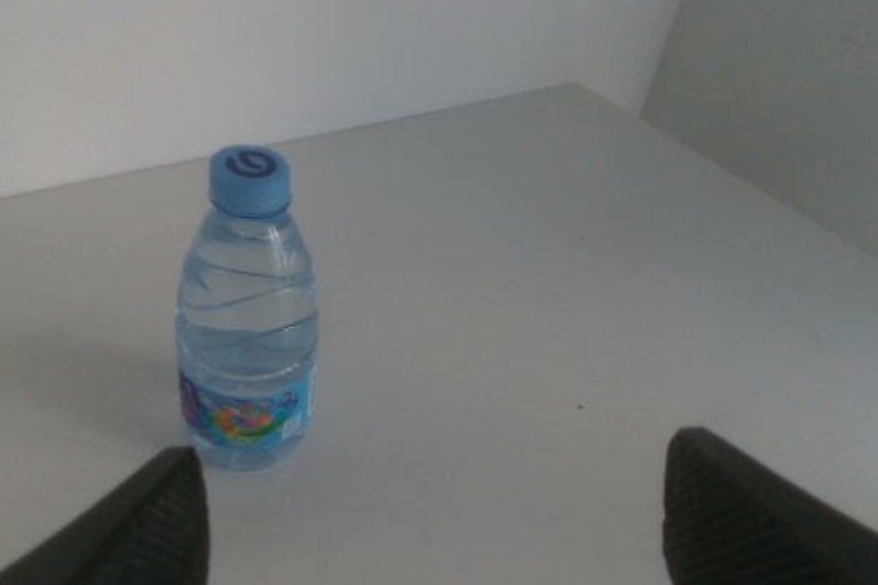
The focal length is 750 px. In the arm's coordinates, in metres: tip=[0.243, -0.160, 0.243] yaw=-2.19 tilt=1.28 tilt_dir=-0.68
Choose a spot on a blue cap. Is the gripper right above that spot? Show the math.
Blue cap: at (250, 167)
Spot straight below the gripper: below the image
Offset right in the image ≈ -0.058 m
Offset up in the image ≈ 0.192 m
Image right, in the arm's axes = (cos(yaw), sin(yaw)) = (cos(-2.19), sin(-2.19)) = (-0.580, -0.814)
Image up, in the arm's axes = (-sin(yaw), cos(yaw)) = (0.814, -0.580)
Move = offset right · image right + offset up · image up = -0.058 · (-0.580, -0.814) + 0.192 · (0.814, -0.580) = (0.190, -0.064) m
Target = tip + move = (0.243, -0.160) + (0.190, -0.064) = (0.433, -0.224) m
Length of the move = √(0.190² + (-0.064)²) = 0.200 m
Lined up (within 0.02 m)? 0.200 ≥ 0.02, so no
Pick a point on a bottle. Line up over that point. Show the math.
Bottle: at (245, 315)
Spot straight below the gripper: below the image
Offset right in the image ≈ -0.055 m
Offset up in the image ≈ 0.174 m
Image right, in the arm's axes = (cos(yaw), sin(yaw)) = (cos(-2.19), sin(-2.19)) = (-0.580, -0.814)
Image up, in the arm's axes = (-sin(yaw), cos(yaw)) = (0.814, -0.580)
Move = offset right · image right + offset up · image up = -0.055 · (-0.580, -0.814) + 0.174 · (0.814, -0.580) = (0.174, -0.056) m
Target = tip + move = (0.243, -0.160) + (0.174, -0.056) = (0.417, -0.216) m
Length of the move = √(0.174² + (-0.056)²) = 0.183 m
Lined up to begin with (within 0.02 m)? 0.183 ≥ 0.02, so no
